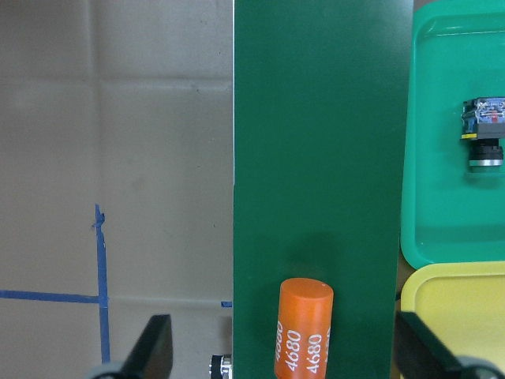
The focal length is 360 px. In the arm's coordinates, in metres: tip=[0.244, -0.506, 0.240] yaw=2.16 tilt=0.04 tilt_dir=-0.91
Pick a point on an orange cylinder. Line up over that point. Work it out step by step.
Orange cylinder: pixel (305, 299)
Spot straight below the gripper: (275, 236)
Gap right in the picture: about 0.023 m
Gap up in the picture: about -0.041 m
Picture right, in the arm's axes = (cos(yaw), sin(yaw)) = (cos(2.16), sin(2.16)) = (-0.556, 0.831)
Picture up, in the arm's axes = (-sin(yaw), cos(yaw)) = (-0.831, -0.556)
Move = gap right * picture right + gap up * picture up = 0.023 * (-0.556, 0.831) + (-0.041) * (-0.831, -0.556) = (0.021, 0.042) m
Goal = tip + move = (0.244, -0.506) + (0.021, 0.042) = (0.265, -0.464) m
Length of the move = sqrt(0.021^2 + 0.042^2) = 0.047 m
Lined up before the move (within 0.02 m)? 0.047 >= 0.02, so no
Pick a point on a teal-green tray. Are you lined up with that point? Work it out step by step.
Teal-green tray: pixel (453, 204)
Spot straight below the gripper: (275, 236)
Gap right in the picture: about 0.189 m
Gap up in the picture: about 0.018 m
Picture right, in the arm's axes = (cos(yaw), sin(yaw)) = (cos(2.16), sin(2.16)) = (-0.556, 0.831)
Picture up, in the arm's axes = (-sin(yaw), cos(yaw)) = (-0.831, -0.556)
Move = gap right * picture right + gap up * picture up = 0.189 * (-0.556, 0.831) + 0.018 * (-0.831, -0.556) = (-0.120, 0.147) m
Goal = tip + move = (0.244, -0.506) + (-0.120, 0.147) = (0.124, -0.359) m
Length of the move = sqrt((-0.120)^2 + 0.147^2) = 0.190 m
Lined up (within 0.02 m)? 0.190 >= 0.02, so no
